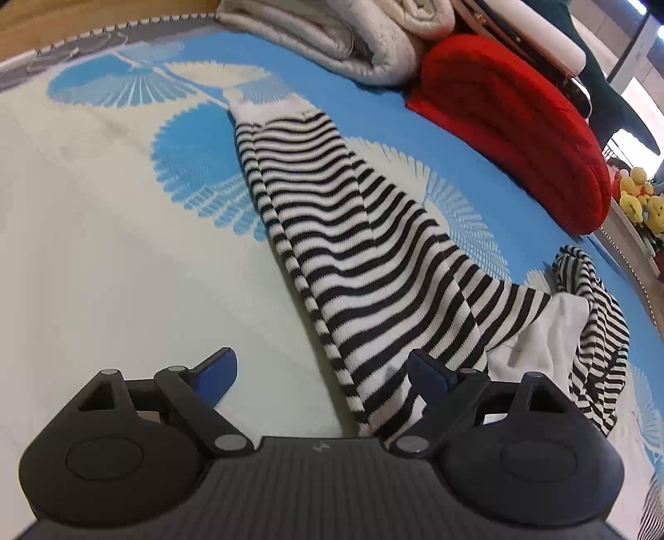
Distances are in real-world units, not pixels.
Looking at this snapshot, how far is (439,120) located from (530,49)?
306mm

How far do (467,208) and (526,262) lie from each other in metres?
0.11

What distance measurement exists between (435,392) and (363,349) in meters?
0.08

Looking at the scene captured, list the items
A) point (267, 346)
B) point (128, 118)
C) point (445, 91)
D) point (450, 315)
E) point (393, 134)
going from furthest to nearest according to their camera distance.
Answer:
point (445, 91) → point (393, 134) → point (128, 118) → point (450, 315) → point (267, 346)

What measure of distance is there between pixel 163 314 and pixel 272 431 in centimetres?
8.8

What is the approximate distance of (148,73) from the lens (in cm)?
30.9

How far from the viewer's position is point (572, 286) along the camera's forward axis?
1.065ft

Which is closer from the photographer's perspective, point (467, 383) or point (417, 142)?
point (467, 383)

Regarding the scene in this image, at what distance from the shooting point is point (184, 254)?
18.3 centimetres

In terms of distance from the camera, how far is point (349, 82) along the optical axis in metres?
0.52

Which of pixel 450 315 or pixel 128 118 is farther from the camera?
pixel 128 118

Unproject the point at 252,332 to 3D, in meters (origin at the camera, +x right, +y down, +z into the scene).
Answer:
(-0.042, 0.033, 0.171)

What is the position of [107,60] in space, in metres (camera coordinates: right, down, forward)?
(-0.350, -0.344, 0.306)

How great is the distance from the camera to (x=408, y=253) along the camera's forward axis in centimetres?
25.6

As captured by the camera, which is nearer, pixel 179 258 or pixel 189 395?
pixel 189 395

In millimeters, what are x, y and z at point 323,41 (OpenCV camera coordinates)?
(-5, -480, 499)

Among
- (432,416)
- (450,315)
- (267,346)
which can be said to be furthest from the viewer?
(450,315)

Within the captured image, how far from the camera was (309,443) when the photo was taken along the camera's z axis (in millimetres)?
61

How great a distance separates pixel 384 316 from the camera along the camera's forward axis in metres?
0.21

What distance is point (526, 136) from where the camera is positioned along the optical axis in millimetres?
471

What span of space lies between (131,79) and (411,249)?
41.2cm

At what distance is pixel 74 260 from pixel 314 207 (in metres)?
0.19

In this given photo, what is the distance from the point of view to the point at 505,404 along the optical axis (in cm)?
7.7
